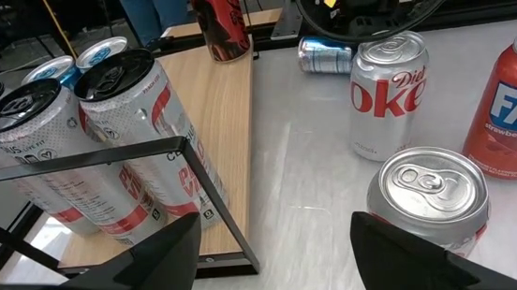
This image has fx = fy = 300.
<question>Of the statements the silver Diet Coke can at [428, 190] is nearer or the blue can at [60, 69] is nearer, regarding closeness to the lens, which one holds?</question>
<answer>The silver Diet Coke can is nearer</answer>
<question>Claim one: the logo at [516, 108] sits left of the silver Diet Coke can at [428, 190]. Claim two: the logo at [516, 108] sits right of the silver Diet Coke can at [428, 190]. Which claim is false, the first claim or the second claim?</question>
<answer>The first claim</answer>
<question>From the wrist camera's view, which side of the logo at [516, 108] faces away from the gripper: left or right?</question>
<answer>Right</answer>
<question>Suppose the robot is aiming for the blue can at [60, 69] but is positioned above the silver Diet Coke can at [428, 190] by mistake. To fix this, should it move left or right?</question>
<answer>Left</answer>
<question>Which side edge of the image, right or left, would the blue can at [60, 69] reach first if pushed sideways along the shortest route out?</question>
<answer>Left</answer>
